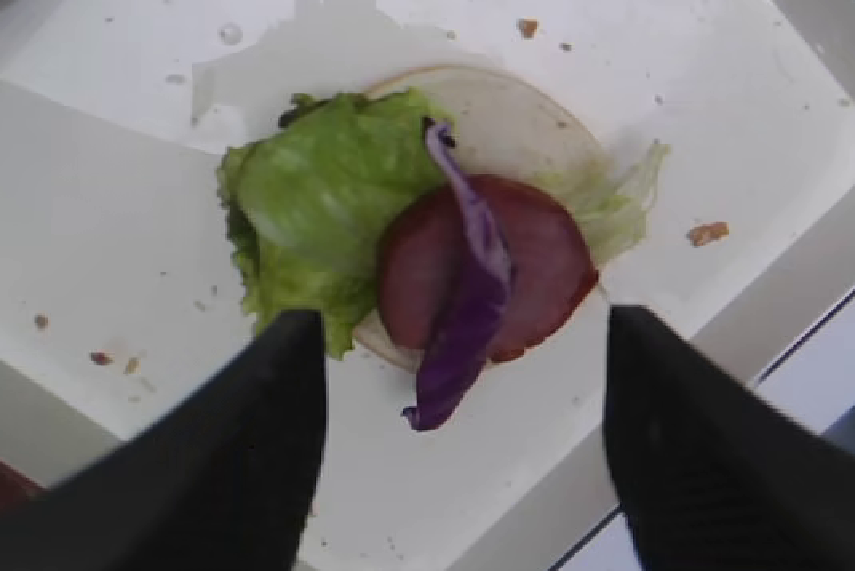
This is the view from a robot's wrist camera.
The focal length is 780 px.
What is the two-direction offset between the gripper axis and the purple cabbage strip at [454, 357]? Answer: Go 2mm left and 49mm down.
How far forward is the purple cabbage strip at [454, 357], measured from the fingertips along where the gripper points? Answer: Around 74mm forward.
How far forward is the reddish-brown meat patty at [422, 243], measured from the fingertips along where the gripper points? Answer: Around 75mm forward.
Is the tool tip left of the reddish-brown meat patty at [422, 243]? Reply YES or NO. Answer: NO
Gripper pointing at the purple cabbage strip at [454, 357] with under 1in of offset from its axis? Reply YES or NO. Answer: NO
